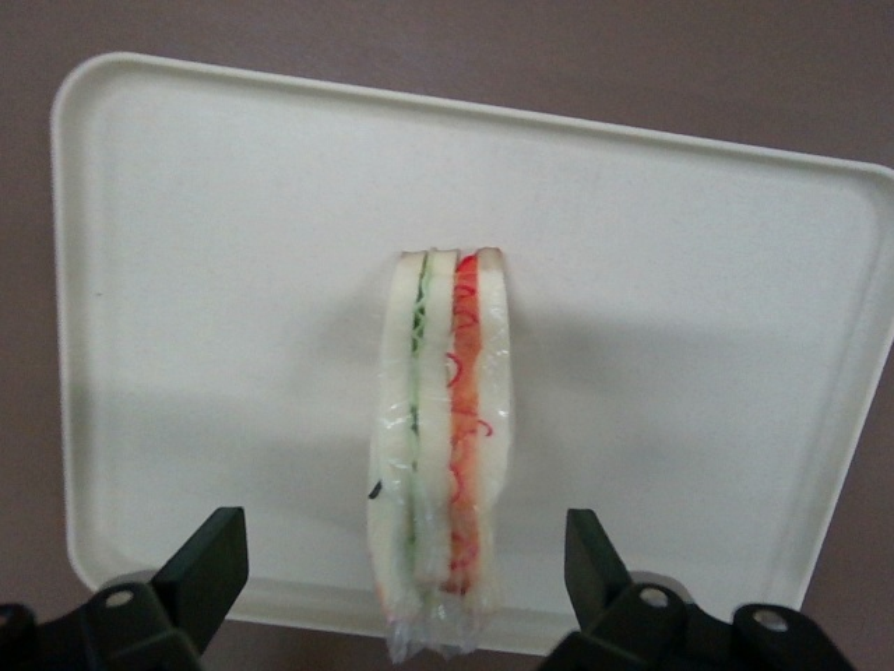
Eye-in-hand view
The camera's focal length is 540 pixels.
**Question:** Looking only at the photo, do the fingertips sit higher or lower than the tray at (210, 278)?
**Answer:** lower

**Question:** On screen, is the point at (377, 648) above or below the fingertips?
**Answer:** below

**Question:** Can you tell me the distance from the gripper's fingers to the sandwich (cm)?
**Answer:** ~4.0 cm

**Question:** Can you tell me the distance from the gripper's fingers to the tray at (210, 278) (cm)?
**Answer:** ~15.5 cm

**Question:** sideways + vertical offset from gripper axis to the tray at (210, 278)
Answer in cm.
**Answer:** left by 9.9 cm, up by 6.7 cm

